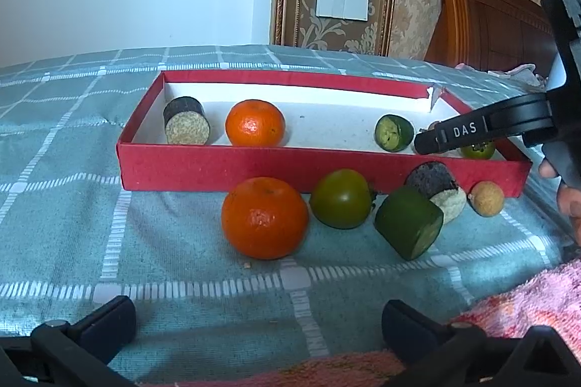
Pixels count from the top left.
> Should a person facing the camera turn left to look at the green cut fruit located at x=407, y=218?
Yes.
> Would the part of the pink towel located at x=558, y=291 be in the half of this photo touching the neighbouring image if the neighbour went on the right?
Yes.
